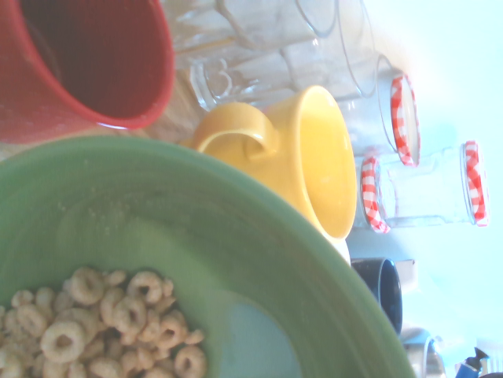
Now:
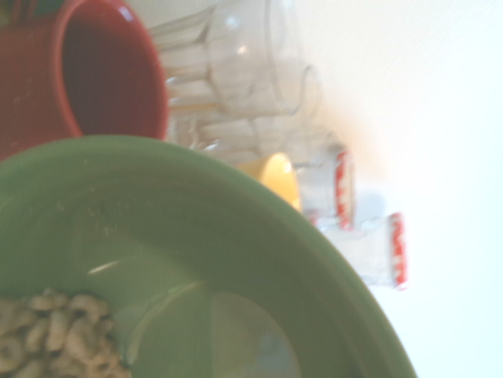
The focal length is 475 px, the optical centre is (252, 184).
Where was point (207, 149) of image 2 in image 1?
[242, 93]
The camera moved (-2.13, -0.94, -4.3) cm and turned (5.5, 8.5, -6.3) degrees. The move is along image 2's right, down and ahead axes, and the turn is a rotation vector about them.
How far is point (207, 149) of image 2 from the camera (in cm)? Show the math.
In image 1: (242, 93)
Lens distortion: small
Corrected for the turn = (242, 93) rotated by (-5.5, -8.5, 6.3) degrees = (179, 134)
Parallax in x = 179 - 207 = -28 px
Pixels from centre = 179 - 252 = -73 px
Depth = (focal length * move right - pixels from centre * move ahead) / parallax = (475 * (-2.13) - (-73) * (-4.3)) / (-28) = (-1011.75 - 313.9) / (-28) = -1325.65 / (-28) = 47.3 cm
